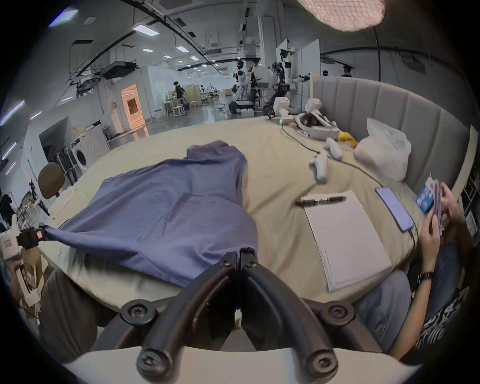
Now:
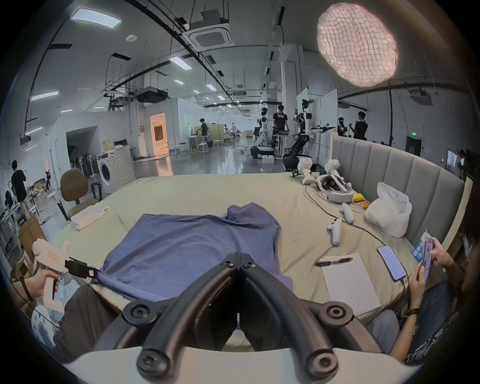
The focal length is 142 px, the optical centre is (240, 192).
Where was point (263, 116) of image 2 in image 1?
[239, 70]
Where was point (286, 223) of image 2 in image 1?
[256, 159]
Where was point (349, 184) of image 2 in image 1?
[333, 122]
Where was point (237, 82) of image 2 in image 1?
[211, 41]
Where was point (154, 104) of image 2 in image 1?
[124, 78]
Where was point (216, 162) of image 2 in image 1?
[195, 123]
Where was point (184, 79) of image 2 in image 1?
[153, 46]
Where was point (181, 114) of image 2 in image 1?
[153, 81]
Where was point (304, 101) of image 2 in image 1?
[282, 51]
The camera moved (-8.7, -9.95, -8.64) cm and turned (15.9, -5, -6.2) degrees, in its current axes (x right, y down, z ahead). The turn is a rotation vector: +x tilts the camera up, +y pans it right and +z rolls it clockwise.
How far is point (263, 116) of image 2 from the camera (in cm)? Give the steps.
Match in image 1: (239, 70)
Lens distortion: too large to triangulate
Depth ≈ 370.0 cm
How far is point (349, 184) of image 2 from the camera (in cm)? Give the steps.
Match in image 1: (333, 122)
Lens distortion: too large to triangulate
Depth ≈ 75.7 cm
